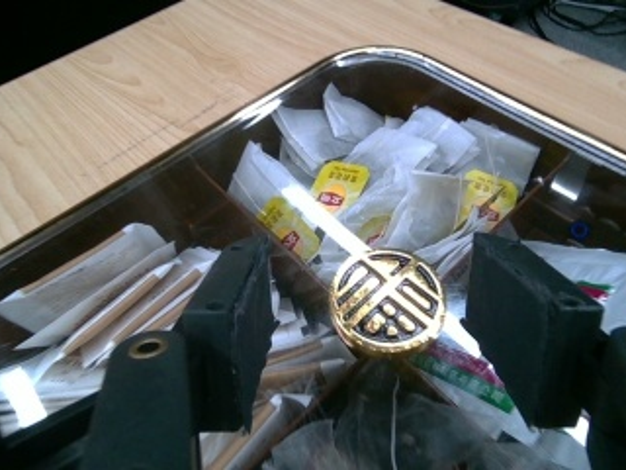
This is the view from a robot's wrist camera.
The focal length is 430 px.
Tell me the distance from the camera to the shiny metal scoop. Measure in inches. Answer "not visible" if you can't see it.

not visible

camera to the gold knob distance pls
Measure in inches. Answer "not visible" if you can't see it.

about 5.2 inches

